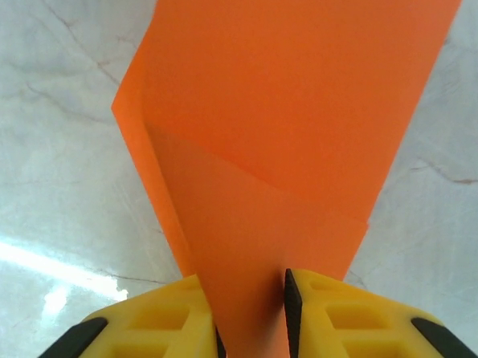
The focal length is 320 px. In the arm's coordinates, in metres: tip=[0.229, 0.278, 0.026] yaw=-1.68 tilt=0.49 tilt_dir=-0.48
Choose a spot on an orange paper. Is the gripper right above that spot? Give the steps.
Orange paper: at (271, 88)
Spot straight below the gripper: (258, 285)
Offset right in the image: about 0.007 m
Offset up in the image: about 0.060 m
Image right, in the arm's axes = (cos(yaw), sin(yaw)) = (cos(-1.68), sin(-1.68)) = (-0.109, -0.994)
Image up, in the arm's axes = (-sin(yaw), cos(yaw)) = (0.994, -0.109)
Move = offset right * image right + offset up * image up = 0.007 * (-0.109, -0.994) + 0.060 * (0.994, -0.109) = (0.059, -0.013) m
New position = tip + move = (0.229, 0.278) + (0.059, -0.013) = (0.288, 0.265) m
Distance to move = sqrt(0.059^2 + (-0.013)^2) = 0.060 m
Lined up (within 0.02 m)? 0.060 >= 0.02, so no
